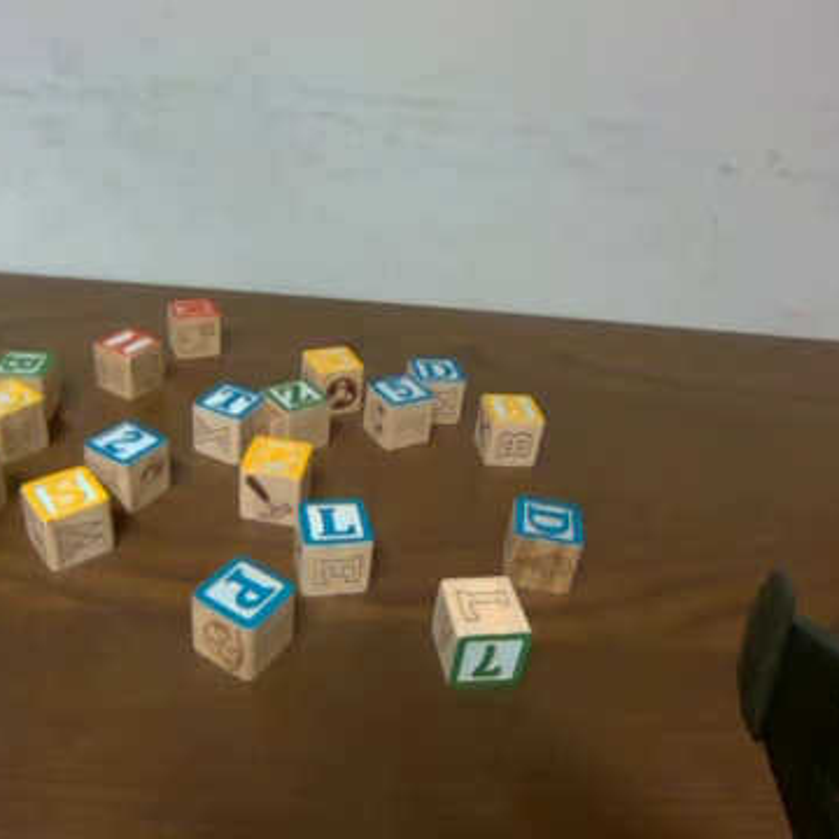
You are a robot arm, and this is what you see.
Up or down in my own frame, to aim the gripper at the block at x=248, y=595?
In the tool frame, pointing straight at the block at x=248, y=595 requires the gripper to move down.
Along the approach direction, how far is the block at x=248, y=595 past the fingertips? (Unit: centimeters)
The approach depth from the fingertips to the block at x=248, y=595 is about 16 centimeters.
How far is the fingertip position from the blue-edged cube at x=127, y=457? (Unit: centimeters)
Measured at the fingertips, my distance to the blue-edged cube at x=127, y=457 is 28 centimeters.
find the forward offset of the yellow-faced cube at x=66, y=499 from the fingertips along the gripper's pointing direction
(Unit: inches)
In the gripper's forward direction, the gap from the tips to the yellow-faced cube at x=66, y=499 measures 8 inches.
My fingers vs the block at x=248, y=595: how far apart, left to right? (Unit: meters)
Relative to the jaws, the side-to-side position of the block at x=248, y=595 is 0.04 meters to the left.
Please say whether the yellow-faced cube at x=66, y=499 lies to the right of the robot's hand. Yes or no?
no
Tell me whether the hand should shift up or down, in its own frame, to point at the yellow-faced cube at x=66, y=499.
In the end effector's frame, pointing straight at the yellow-faced cube at x=66, y=499 requires the gripper to move down.
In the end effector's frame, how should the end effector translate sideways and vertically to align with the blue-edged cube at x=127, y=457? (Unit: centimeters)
To center the blue-edged cube at x=127, y=457 on the tool axis, the gripper moves 11 centimeters to the left and 10 centimeters down.
